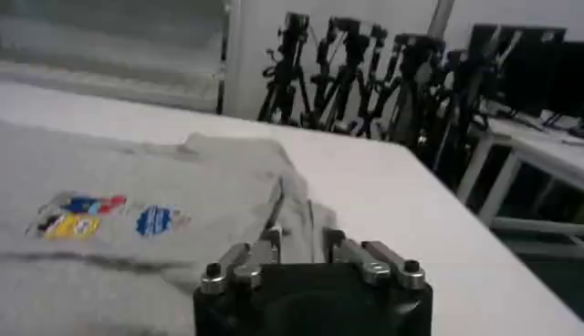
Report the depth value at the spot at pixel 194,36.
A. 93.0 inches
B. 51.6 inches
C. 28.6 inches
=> B. 51.6 inches
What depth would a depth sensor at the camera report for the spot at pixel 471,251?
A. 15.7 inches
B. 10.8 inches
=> A. 15.7 inches
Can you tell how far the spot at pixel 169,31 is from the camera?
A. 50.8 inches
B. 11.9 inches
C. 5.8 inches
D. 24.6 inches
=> A. 50.8 inches
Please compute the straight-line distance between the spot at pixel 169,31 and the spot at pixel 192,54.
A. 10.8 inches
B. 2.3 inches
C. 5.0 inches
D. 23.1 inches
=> C. 5.0 inches
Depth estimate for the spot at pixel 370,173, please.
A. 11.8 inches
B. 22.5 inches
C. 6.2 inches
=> B. 22.5 inches
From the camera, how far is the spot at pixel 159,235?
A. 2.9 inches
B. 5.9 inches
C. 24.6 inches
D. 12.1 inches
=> D. 12.1 inches
